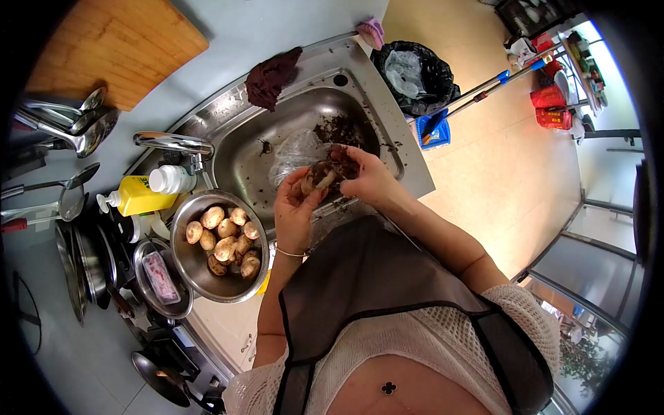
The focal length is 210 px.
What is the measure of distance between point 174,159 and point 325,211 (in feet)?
1.50

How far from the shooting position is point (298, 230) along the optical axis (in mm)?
307

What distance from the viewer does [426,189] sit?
1.700ft

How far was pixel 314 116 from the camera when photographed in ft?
2.13

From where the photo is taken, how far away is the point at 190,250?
495mm

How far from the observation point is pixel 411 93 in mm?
837

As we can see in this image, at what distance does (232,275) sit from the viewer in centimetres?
52.1

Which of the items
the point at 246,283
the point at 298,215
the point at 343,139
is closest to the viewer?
the point at 298,215

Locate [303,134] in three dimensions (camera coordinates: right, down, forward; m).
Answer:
(-0.067, -0.236, 0.606)

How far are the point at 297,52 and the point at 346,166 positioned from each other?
365mm

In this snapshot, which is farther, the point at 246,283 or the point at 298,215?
the point at 246,283

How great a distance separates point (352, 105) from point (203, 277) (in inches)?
26.75

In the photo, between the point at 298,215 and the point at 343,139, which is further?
the point at 343,139

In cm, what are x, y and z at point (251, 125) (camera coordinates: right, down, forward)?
(-24.4, -28.9, 63.2)

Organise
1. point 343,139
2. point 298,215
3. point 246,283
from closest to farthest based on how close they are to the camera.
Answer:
point 298,215, point 246,283, point 343,139

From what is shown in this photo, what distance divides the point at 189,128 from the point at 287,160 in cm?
31.7

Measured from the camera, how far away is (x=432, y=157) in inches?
48.13

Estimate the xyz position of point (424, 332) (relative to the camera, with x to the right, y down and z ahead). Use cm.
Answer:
(9.2, 11.1, 15.9)

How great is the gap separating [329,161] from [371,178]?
0.07m

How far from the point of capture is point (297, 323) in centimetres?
23.8

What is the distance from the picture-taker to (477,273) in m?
0.25

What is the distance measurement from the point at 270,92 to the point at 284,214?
36.8 centimetres
